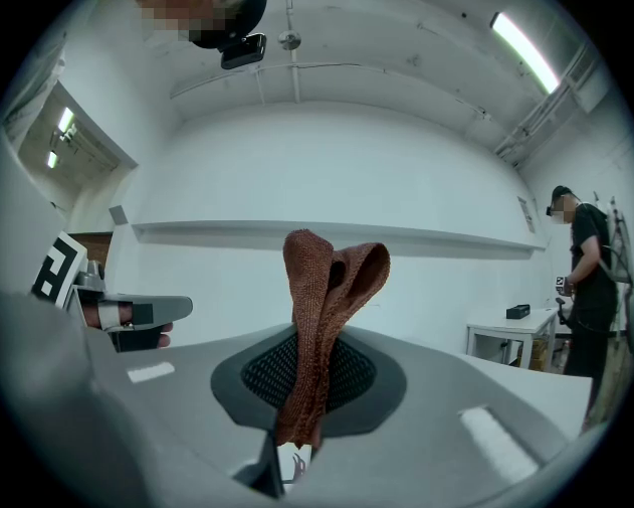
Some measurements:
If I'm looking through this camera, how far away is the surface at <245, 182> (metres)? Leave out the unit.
0.981
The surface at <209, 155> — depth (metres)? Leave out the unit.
1.067
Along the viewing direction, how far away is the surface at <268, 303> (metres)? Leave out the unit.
0.897
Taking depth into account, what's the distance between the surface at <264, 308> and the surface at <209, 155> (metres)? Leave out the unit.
1.424
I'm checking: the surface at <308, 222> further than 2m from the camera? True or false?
False.
